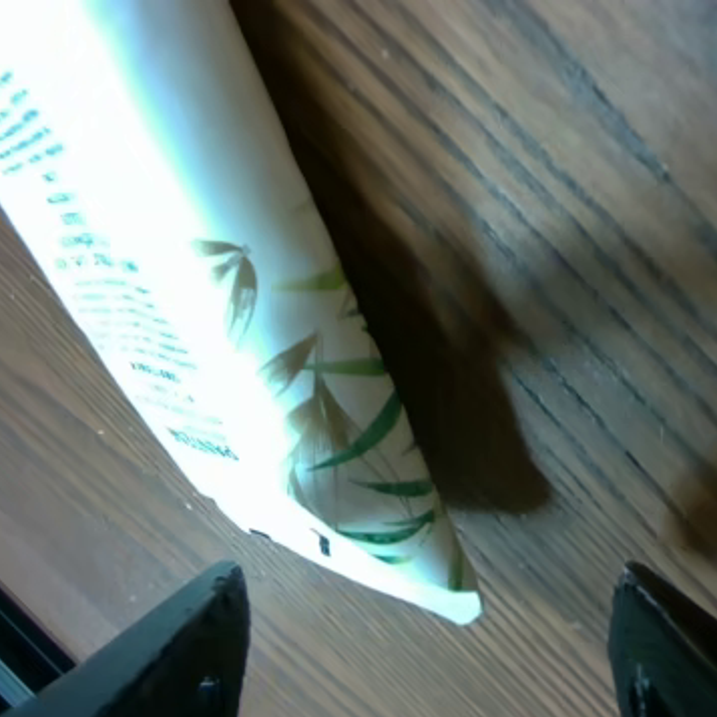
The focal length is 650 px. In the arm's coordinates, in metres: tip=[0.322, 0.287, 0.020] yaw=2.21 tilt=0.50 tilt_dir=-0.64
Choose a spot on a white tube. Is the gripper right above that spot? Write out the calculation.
White tube: at (99, 101)
Going straight down, the gripper lands at: (440, 573)
Offset right in the picture ~ -0.041 m
Offset up in the picture ~ 0.065 m
Picture right, in the arm's axes = (cos(yaw), sin(yaw)) = (cos(2.21), sin(2.21)) = (-0.597, 0.803)
Picture up, in the arm's axes = (-sin(yaw), cos(yaw)) = (-0.803, -0.597)
Move = offset right * picture right + offset up * picture up = -0.041 * (-0.597, 0.803) + 0.065 * (-0.803, -0.597) = (-0.028, -0.072) m
Target = tip + move = (0.322, 0.287) + (-0.028, -0.072) = (0.294, 0.215) m
Distance to move = sqrt((-0.028)**2 + (-0.072)**2) = 0.077 m
Lined up (within 0.02 m)? 0.077 >= 0.02, so no
